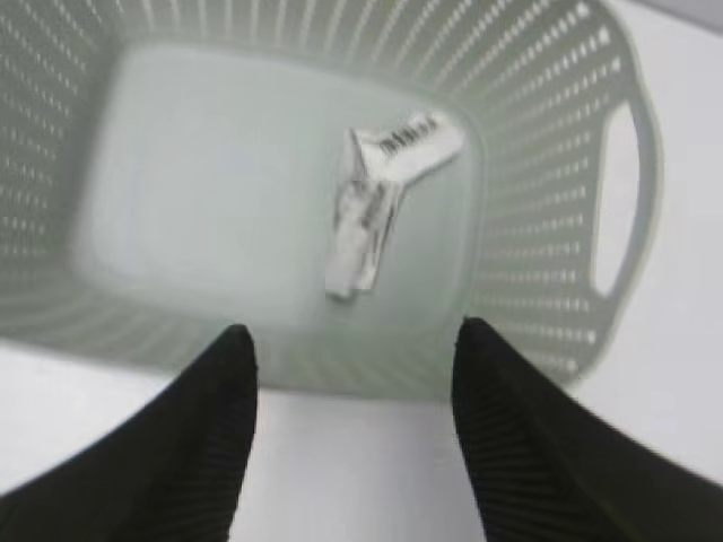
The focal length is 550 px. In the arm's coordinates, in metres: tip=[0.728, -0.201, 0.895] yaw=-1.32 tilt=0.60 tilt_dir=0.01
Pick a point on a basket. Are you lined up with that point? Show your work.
Basket: at (543, 169)
Spot straight below the gripper: (310, 352)
Error right in the image ≈ 0.086 m
Error up in the image ≈ 0.069 m
Image right, in the arm's axes = (cos(yaw), sin(yaw)) = (cos(-1.32), sin(-1.32)) = (0.248, -0.969)
Image up, in the arm's axes = (-sin(yaw), cos(yaw)) = (0.969, 0.248)
Move = error right · image right + error up · image up = 0.086 · (0.248, -0.969) + 0.069 · (0.969, 0.248) = (0.088, -0.066) m
Target = tip + move = (0.728, -0.201) + (0.088, -0.066) = (0.816, -0.267) m
Distance to move = √(0.088² + (-0.066)²) = 0.110 m
Lined up (within 0.02 m)? 0.110 ≥ 0.02, so no
